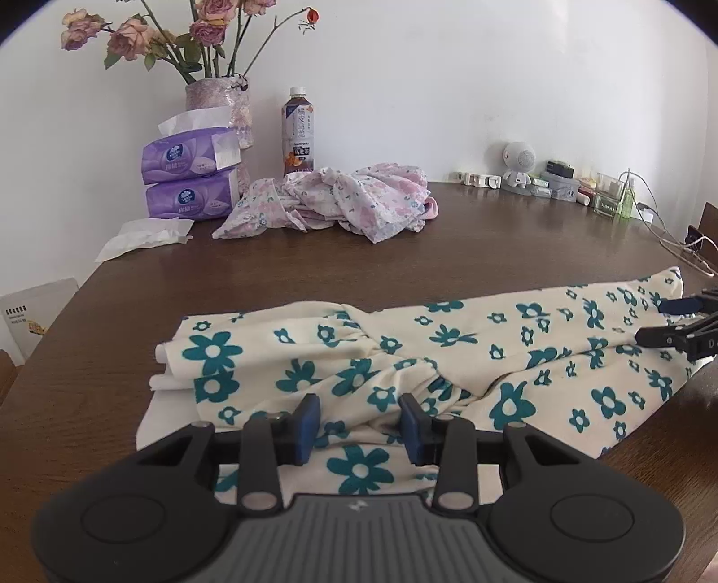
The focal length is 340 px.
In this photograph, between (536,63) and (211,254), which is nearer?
(211,254)

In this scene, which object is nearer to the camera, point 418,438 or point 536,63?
point 418,438

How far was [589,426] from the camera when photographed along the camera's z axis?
149mm

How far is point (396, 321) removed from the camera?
22.5 cm

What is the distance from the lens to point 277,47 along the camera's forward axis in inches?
19.40

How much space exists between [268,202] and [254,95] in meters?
0.390

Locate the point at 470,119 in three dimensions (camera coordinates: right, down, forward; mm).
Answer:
(268, -491, 659)

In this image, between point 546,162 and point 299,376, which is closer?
point 299,376

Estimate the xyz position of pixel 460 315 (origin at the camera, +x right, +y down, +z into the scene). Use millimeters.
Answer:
(73, -6, 234)

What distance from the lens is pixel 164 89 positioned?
0.488 metres

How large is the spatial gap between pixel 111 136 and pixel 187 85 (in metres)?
0.264

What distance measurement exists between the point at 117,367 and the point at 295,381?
0.478 ft

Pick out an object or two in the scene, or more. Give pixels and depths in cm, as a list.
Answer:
- tabletop [404,250]: 36.4 cm
- vase [217,93]: 44.1 cm
- cream floral garment [448,358]: 18.7 cm

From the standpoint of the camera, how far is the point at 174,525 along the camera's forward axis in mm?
47

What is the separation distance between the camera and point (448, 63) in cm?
57.2

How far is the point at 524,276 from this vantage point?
0.327 m

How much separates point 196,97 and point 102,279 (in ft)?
1.211

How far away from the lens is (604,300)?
0.837ft
